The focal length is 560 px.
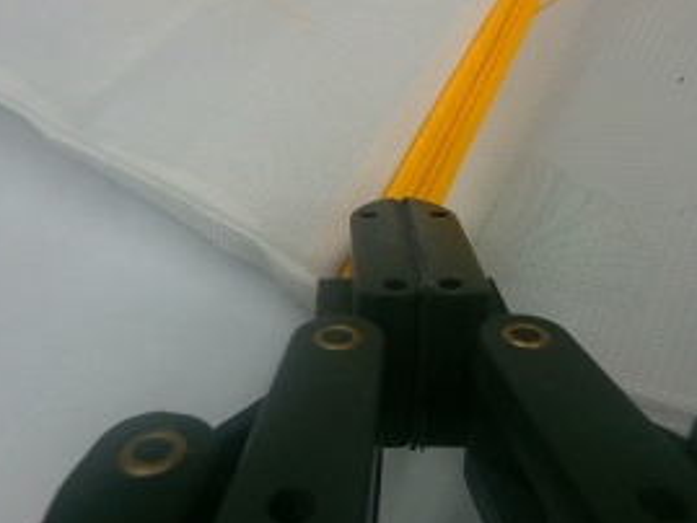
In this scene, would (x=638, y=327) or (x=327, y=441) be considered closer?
(x=327, y=441)

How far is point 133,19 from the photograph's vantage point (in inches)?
5.72

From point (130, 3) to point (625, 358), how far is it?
0.14 meters

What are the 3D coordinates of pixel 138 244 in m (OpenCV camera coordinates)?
(-0.044, -0.004, 0.119)

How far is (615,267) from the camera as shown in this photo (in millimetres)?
101

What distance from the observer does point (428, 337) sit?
0.257ft

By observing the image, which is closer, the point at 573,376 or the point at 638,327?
the point at 573,376

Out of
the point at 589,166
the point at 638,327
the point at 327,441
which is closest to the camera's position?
the point at 327,441

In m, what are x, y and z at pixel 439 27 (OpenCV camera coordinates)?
(0.022, -0.056, 0.134)

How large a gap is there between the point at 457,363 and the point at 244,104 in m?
0.08

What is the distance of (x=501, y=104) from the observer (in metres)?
0.12

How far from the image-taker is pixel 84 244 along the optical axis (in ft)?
0.40

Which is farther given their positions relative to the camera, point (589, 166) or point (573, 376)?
point (589, 166)

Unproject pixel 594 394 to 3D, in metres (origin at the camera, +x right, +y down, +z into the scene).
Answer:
(0.027, 0.015, 0.061)

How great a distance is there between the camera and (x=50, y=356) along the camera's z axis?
0.366ft

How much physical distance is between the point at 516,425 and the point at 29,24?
156 millimetres

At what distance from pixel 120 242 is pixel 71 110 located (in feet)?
0.13

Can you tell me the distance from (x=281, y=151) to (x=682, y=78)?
0.09 metres

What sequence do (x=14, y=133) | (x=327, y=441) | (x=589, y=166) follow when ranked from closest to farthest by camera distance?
(x=327, y=441) < (x=589, y=166) < (x=14, y=133)

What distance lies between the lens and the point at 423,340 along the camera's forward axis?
0.257 ft

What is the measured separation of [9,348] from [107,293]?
0.071 ft

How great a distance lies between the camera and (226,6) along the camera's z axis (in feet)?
0.47

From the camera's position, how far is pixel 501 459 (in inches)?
2.68
